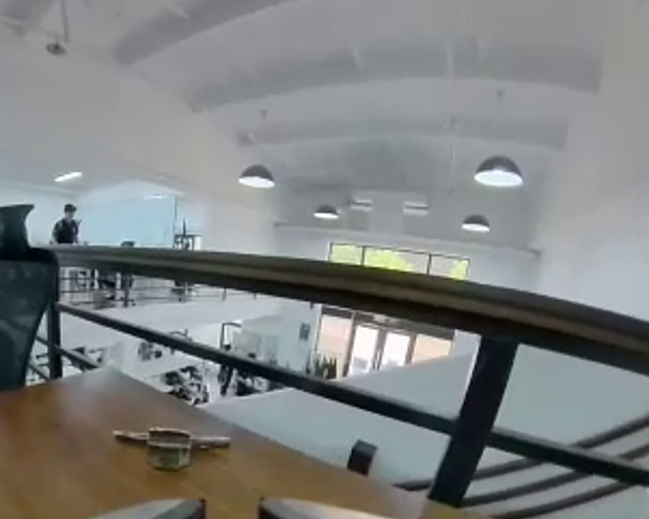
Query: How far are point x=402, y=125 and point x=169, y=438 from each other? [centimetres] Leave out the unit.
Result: 553.0
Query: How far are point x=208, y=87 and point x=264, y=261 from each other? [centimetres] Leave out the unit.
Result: 502.8
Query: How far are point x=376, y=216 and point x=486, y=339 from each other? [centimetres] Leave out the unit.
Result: 630.1
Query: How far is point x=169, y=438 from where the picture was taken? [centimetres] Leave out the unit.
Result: 35.1
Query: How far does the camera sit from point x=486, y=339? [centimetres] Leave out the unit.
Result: 51.1
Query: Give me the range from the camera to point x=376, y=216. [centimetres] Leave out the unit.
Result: 669.1
